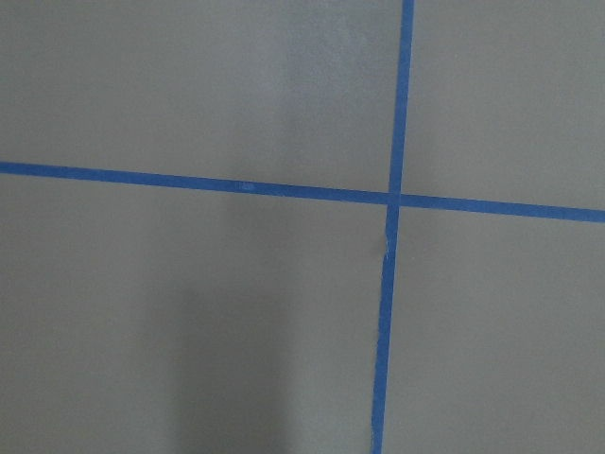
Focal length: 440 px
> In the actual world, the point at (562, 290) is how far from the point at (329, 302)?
Somewhere around 189 mm.
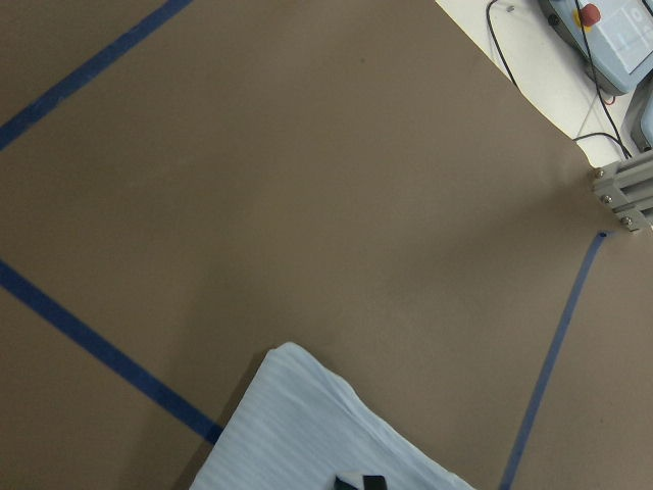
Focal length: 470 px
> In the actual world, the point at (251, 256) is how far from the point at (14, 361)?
Somewhere around 139 mm.
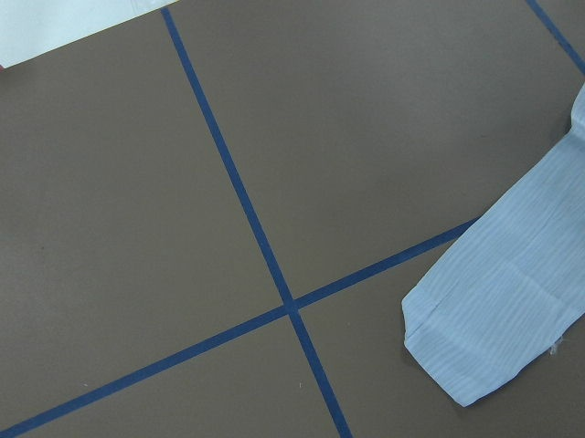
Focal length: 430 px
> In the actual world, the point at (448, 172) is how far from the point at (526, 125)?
Somewhere around 102 mm.
